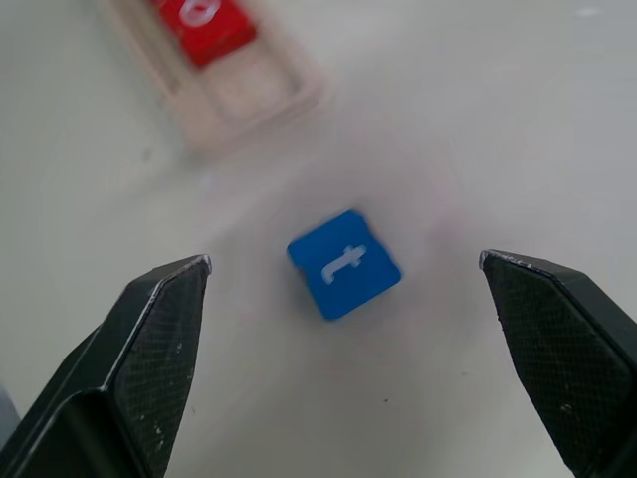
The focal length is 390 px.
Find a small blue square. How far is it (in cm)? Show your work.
Position in the image: (345, 266)
Endpoints: (321, 225), (366, 300)
Size in pixels = √((366 − 321)² + (300 − 225)²) = 87 px
True size ≈ 3.0 cm
Depth = focal length × true size ÷ size in pixels = 390 × 3.0 ÷ 87 = 13.4 cm
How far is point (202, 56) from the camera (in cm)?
16.0
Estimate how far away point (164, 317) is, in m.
0.072
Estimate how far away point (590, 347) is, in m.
0.063
